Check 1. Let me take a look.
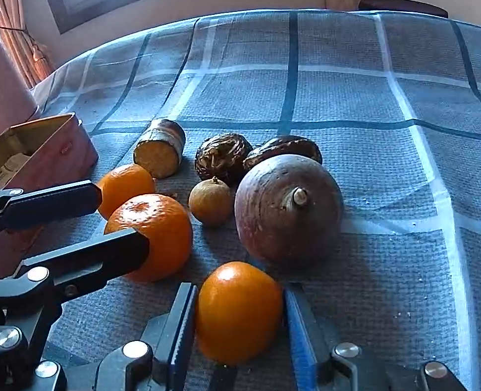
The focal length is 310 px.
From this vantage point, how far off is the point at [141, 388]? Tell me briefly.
The scene depth at the point at [141, 388] is 6.3 cm.
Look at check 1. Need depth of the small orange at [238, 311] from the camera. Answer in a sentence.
The image puts the small orange at [238, 311] at a depth of 9.9 cm.
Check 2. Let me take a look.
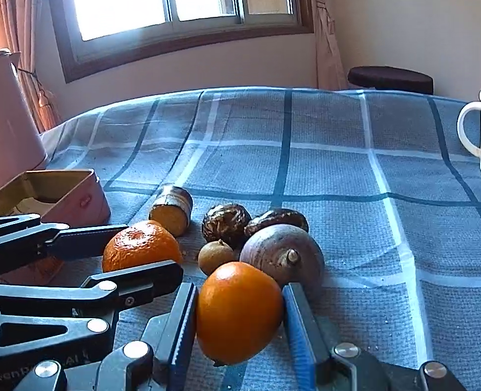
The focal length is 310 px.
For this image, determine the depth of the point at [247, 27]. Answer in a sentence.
The distance between the lens and the point at [247, 27] is 164.8 cm.
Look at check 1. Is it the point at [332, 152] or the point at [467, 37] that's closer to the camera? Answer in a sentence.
Comparing the point at [332, 152] and the point at [467, 37], the smaller distance from the camera belongs to the point at [332, 152].
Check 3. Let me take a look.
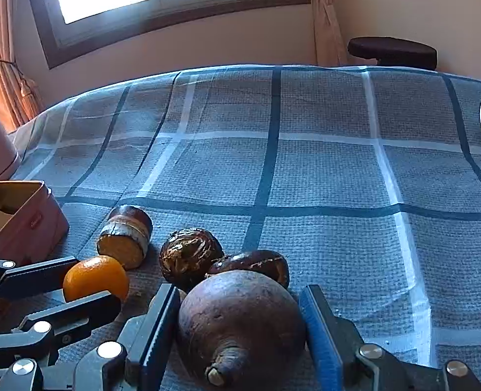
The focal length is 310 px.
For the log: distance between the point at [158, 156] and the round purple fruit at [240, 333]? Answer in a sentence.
The real-world distance between the point at [158, 156] and the round purple fruit at [240, 333] is approximately 24.1 cm.
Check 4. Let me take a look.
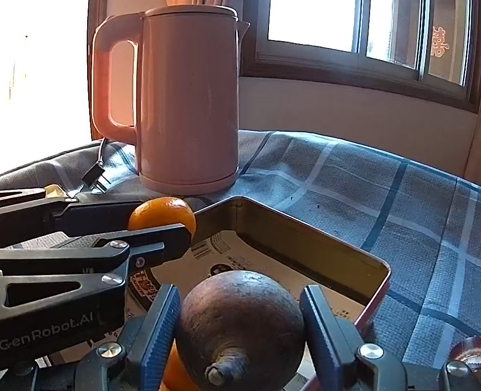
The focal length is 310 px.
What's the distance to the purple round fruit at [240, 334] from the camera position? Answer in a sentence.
The distance between the lens and the purple round fruit at [240, 334] is 8.7 cm.
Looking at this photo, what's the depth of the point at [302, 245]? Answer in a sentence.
The distance between the lens and the point at [302, 245] is 23.6 cm.
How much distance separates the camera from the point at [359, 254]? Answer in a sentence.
In this image, the depth of the point at [359, 254] is roughly 20.1 cm.
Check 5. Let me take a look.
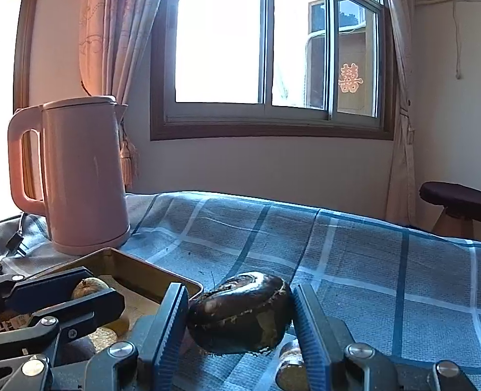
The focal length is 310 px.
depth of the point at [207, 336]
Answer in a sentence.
The estimated depth of the point at [207, 336] from the camera is 10.0 cm.
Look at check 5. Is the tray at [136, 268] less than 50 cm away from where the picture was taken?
yes
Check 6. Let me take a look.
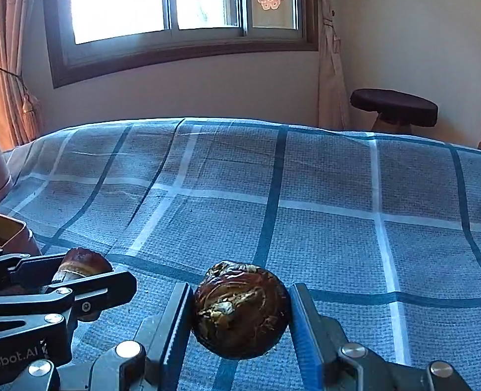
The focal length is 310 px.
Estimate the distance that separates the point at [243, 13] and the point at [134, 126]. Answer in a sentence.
The distance separating the point at [243, 13] and the point at [134, 126] is roughly 154.1 cm.
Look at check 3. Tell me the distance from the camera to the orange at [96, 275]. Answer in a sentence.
From where the picture was taken, the orange at [96, 275] is about 14.6 cm away.
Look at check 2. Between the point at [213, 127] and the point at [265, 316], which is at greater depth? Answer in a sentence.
Of the point at [213, 127] and the point at [265, 316], the one farther from the camera is the point at [213, 127].
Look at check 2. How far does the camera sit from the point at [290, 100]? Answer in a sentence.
The z-distance from the camera to the point at [290, 100] is 39.8 cm.
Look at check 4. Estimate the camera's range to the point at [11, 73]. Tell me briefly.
The point at [11, 73] sits 79.4 cm from the camera.
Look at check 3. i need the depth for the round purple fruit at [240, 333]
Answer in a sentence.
Measured from the camera, the round purple fruit at [240, 333] is 8.7 cm away.
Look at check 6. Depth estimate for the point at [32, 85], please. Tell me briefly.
The scene depth at the point at [32, 85] is 87.4 cm.
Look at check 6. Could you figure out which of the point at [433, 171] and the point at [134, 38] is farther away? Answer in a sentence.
Of the pair the point at [433, 171] and the point at [134, 38], the one farther out is the point at [134, 38].
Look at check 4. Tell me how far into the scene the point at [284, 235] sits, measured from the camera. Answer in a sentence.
From where the picture was taken, the point at [284, 235] is about 24.7 cm away.
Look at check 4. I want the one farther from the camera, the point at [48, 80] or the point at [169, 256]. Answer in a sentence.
Comparing the point at [48, 80] with the point at [169, 256], the object at greater depth is the point at [48, 80].
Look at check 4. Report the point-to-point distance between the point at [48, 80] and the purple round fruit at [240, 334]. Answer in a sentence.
The straight-line distance between the point at [48, 80] and the purple round fruit at [240, 334] is 112.7 cm.
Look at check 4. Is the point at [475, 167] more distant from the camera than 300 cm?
no
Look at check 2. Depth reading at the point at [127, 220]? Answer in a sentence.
In camera coordinates, the point at [127, 220] has a depth of 27.8 cm.
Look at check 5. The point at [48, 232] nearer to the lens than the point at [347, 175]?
yes
